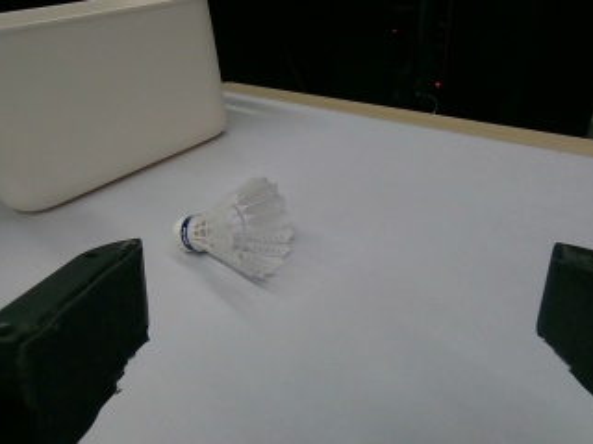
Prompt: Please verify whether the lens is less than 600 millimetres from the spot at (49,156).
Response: Yes.

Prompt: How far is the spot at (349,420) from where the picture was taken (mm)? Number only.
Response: 174

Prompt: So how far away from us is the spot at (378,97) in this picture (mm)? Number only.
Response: 1616

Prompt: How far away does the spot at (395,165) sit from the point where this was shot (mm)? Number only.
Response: 370

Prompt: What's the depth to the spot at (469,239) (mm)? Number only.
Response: 269

